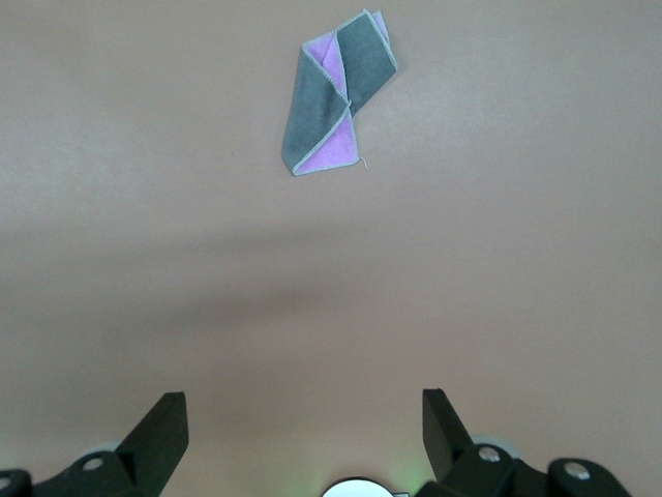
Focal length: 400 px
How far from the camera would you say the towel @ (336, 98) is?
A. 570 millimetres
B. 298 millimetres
A
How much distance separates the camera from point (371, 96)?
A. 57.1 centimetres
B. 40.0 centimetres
A
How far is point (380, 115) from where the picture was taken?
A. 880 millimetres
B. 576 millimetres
B
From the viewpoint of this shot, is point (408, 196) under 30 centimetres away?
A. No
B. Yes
A
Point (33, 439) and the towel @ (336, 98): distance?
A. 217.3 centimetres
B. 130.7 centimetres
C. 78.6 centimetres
C
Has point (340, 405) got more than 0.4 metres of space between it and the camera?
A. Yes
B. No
A
